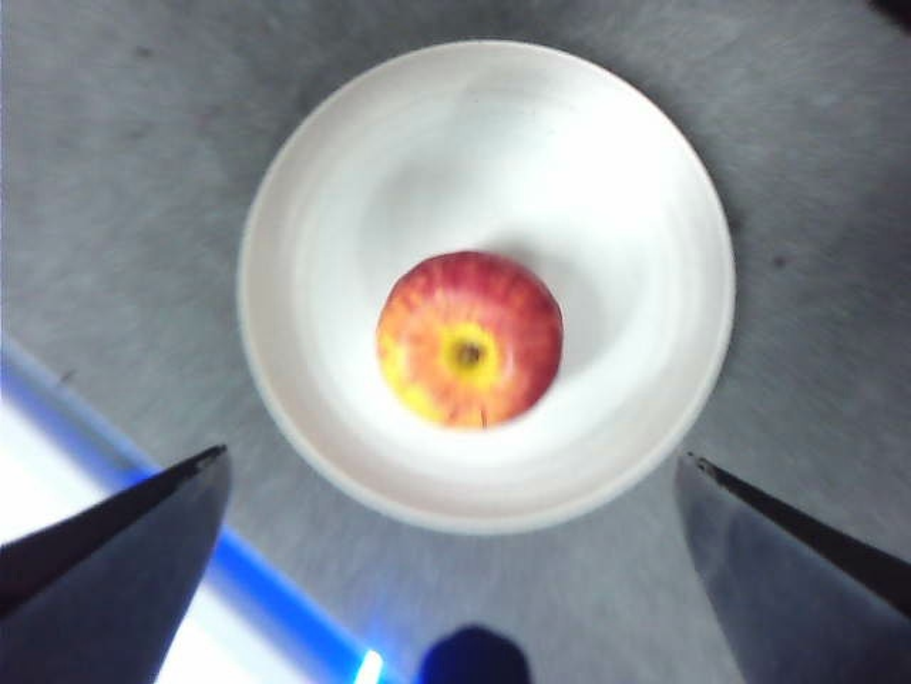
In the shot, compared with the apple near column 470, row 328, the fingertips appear lower.
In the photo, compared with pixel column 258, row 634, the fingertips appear higher.
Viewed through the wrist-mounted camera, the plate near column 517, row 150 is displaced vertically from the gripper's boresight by 0.048 m up.
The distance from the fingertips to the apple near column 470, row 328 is 0.093 m.
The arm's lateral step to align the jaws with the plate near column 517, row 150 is 0.023 m right.
